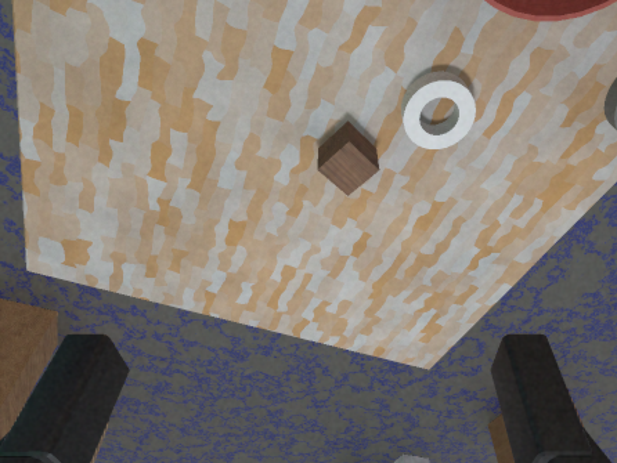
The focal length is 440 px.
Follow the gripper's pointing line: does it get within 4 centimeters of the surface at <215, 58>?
No.
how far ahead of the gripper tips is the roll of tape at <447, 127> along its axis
About 28.8 centimeters.
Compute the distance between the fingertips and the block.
About 28.0 centimeters.
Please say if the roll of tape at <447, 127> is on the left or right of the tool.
Right.
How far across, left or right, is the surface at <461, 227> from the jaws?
12.2 centimeters right.
